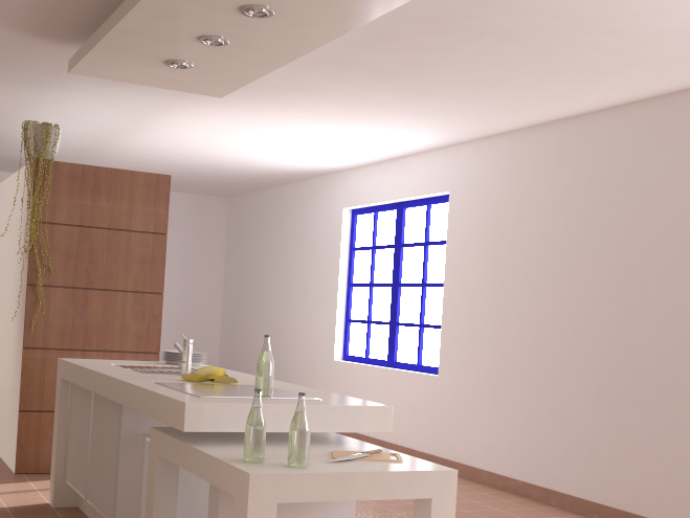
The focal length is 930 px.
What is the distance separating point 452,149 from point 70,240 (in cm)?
304

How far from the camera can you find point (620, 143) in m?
5.76

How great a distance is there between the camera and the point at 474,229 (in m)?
6.96

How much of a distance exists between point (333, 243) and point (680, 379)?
4268mm

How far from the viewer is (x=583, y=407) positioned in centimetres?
582

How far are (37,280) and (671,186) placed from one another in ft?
12.6

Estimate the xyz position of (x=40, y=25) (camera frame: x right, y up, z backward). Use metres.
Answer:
(-1.54, 1.18, -4.67)

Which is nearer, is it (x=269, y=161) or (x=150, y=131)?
(x=150, y=131)

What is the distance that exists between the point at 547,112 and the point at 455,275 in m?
1.56

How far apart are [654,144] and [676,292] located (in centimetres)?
88

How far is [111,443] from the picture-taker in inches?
159

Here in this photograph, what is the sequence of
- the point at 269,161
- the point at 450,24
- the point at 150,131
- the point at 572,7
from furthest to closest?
the point at 269,161 → the point at 150,131 → the point at 450,24 → the point at 572,7

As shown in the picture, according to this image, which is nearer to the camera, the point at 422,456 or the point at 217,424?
the point at 217,424

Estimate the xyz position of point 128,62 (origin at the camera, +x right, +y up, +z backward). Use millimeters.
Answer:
(-1115, 1011, -4764)

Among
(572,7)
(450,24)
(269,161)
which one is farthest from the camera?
(269,161)

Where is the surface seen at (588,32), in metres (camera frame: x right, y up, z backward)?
(1.12, 1.04, -4.43)

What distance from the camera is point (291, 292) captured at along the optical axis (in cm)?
964

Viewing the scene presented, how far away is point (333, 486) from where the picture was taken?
2806mm

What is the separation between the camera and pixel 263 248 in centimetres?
1038

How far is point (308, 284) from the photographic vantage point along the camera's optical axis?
30.6 feet

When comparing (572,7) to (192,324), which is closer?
(572,7)

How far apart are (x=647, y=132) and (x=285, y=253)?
4.94 metres

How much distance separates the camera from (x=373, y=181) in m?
8.34
